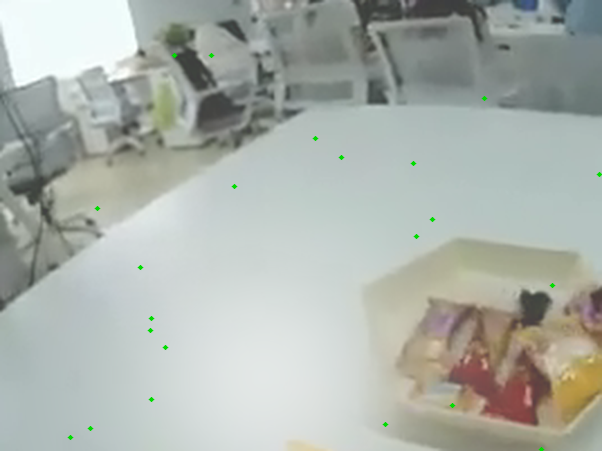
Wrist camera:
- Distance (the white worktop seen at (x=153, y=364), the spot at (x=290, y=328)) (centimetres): 12.2
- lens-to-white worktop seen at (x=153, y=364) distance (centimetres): 37.8
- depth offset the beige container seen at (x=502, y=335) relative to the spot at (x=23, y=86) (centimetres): -215.2
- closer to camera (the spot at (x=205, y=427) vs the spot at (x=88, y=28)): spot at (x=205, y=427)
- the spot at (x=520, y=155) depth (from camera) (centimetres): 65.9
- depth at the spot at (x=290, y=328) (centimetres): 39.1
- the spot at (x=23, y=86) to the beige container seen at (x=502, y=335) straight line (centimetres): 297.9
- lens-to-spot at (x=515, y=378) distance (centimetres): 27.2
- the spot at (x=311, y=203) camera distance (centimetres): 61.8
